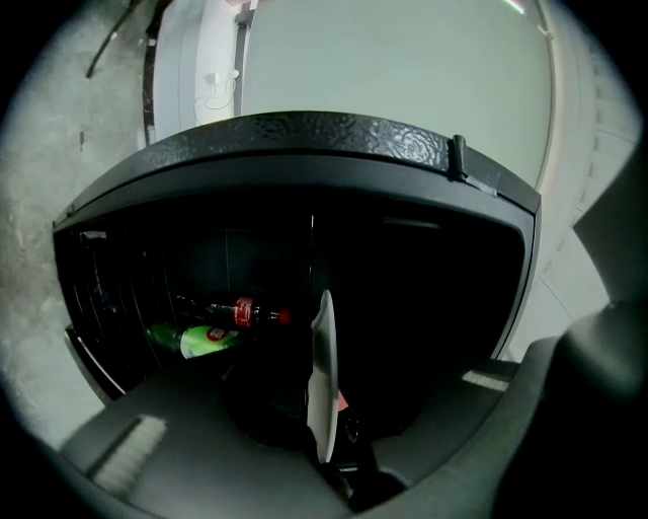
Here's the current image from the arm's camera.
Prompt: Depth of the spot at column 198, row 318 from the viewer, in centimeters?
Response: 19.7 centimeters

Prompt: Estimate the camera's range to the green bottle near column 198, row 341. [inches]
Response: 6.3 inches

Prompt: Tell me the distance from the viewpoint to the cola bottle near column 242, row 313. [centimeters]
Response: 21.3 centimeters

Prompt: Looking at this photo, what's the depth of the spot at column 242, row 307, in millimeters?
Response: 217 millimeters

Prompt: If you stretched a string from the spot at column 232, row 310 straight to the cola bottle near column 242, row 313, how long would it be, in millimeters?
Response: 22 millimeters

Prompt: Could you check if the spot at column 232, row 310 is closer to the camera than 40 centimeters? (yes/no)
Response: yes

